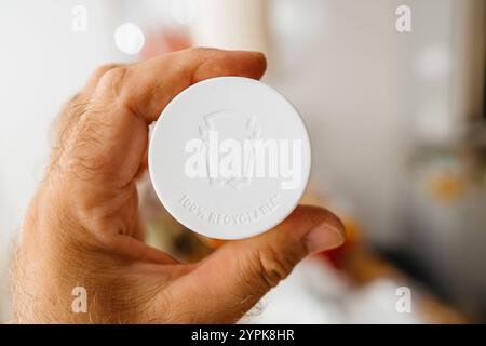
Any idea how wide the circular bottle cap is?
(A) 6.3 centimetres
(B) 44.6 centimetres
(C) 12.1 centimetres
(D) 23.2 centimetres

(A)

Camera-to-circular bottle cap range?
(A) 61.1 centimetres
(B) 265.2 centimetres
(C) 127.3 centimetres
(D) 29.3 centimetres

(D)

